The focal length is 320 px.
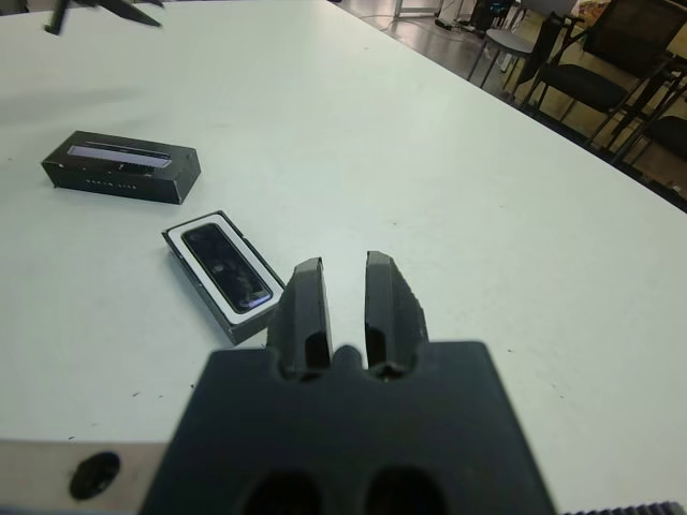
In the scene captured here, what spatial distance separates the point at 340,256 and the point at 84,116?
1.127 feet

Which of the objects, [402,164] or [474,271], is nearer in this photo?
[474,271]

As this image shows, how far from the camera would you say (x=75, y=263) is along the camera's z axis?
0.242m

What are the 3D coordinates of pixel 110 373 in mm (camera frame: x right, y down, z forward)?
(-155, 62, 200)

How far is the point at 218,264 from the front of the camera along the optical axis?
0.775 ft

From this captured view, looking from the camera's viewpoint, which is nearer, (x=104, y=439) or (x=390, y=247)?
(x=104, y=439)

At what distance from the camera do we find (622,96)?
1738mm

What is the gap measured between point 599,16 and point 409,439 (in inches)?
108.48

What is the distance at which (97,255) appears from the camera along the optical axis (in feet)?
0.816

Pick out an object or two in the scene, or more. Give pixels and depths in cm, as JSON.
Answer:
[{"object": "white-lined box", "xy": [192, 271], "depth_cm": 22.9}]

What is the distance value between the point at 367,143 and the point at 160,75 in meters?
0.304

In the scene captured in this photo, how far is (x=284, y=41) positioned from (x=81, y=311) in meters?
0.583

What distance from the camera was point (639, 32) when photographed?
1.681 m

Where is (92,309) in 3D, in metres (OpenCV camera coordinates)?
(-0.184, 0.024, 0.222)

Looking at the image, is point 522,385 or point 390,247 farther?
point 390,247

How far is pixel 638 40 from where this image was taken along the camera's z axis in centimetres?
169.2

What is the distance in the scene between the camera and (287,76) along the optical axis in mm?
494

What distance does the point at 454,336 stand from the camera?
257 millimetres
